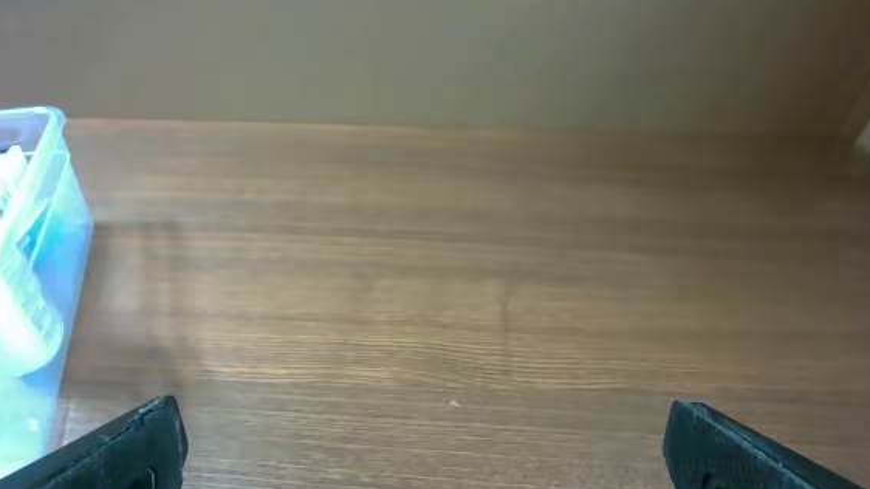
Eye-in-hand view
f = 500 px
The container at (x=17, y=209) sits twenty-nine centimetres from the gripper's fingertips.
